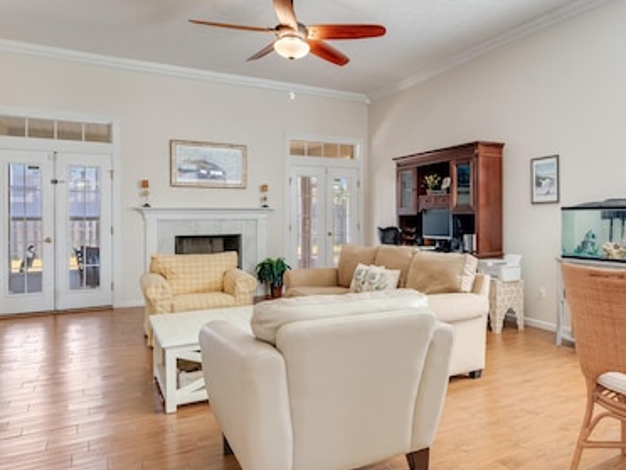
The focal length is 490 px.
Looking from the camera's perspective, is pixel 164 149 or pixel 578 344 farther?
pixel 164 149

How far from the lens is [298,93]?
789 cm

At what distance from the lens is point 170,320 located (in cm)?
393

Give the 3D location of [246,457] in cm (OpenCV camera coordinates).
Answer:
(-24, 87, 202)

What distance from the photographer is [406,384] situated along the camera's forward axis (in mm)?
2109

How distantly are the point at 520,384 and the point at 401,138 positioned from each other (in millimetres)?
4797

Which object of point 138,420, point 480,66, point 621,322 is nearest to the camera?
point 621,322

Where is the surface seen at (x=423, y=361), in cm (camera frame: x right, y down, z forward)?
(49, 55, 212)

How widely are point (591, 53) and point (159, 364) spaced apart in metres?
4.56

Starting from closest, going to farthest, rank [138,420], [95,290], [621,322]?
[621,322]
[138,420]
[95,290]

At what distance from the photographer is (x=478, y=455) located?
96.4 inches

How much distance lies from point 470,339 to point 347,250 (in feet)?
7.27

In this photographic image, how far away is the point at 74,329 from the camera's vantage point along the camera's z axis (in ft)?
19.0

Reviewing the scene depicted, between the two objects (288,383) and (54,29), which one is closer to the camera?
(288,383)

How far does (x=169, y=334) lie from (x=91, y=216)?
13.1 feet

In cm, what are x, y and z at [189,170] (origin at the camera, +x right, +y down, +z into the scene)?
(-168, -91, 733)

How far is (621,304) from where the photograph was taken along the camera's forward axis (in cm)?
178

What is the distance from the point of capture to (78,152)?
6.84 metres

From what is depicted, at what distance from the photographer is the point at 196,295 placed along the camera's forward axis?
16.1ft

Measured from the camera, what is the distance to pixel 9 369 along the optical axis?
4.38 m

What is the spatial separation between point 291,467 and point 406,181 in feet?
17.7

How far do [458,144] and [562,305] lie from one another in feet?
8.64

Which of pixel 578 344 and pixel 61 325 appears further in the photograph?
pixel 61 325
